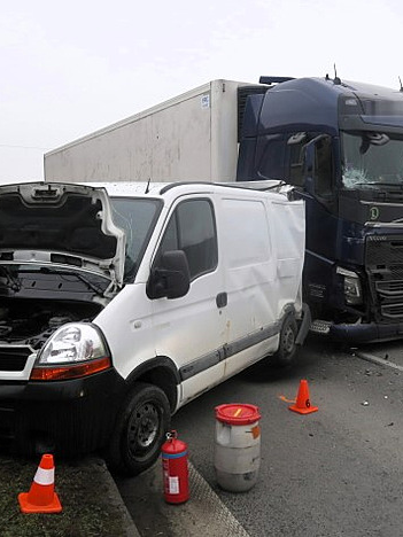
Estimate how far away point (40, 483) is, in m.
3.092
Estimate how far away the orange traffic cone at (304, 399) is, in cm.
533.2
